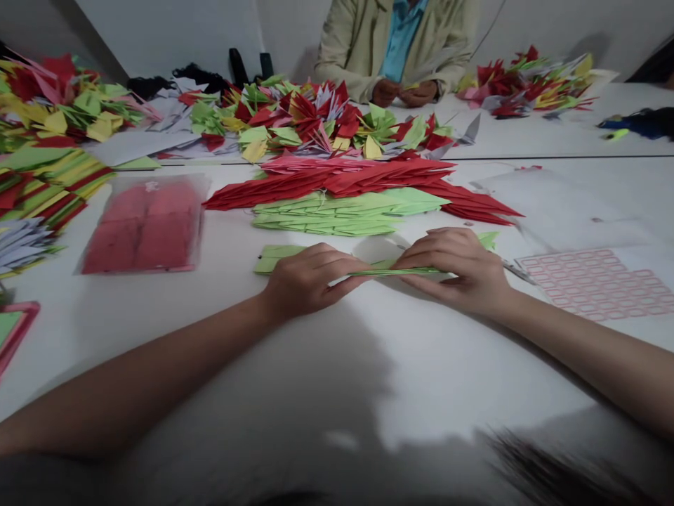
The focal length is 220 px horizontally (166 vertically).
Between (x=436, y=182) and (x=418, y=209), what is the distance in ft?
0.26

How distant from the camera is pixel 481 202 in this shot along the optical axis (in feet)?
1.22

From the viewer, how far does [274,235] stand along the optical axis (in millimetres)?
335

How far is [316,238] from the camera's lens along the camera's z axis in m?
0.33

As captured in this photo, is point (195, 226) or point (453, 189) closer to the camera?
point (195, 226)

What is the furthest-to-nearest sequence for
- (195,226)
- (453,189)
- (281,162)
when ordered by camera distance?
(453,189), (281,162), (195,226)

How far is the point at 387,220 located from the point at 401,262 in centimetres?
13.3

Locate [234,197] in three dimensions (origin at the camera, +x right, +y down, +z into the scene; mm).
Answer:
(-159, -113, 329)

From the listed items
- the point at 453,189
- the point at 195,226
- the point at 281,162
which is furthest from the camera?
the point at 453,189

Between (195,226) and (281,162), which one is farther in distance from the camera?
(281,162)

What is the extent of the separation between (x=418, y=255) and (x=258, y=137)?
424 mm

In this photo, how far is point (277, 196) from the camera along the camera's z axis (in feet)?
1.08

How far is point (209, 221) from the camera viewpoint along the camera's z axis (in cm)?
34.3

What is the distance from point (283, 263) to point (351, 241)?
0.14 metres

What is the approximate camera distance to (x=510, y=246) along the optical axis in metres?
0.36

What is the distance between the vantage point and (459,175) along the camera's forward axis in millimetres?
465

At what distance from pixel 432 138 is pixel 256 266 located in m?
0.49

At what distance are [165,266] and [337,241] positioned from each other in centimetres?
23.9

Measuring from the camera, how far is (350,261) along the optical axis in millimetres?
222

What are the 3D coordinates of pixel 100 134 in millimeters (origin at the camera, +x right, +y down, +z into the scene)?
(-514, -342, 443)

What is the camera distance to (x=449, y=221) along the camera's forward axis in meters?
0.39

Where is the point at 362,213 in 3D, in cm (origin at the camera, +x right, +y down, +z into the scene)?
(3.6, -7.4, 32.2)
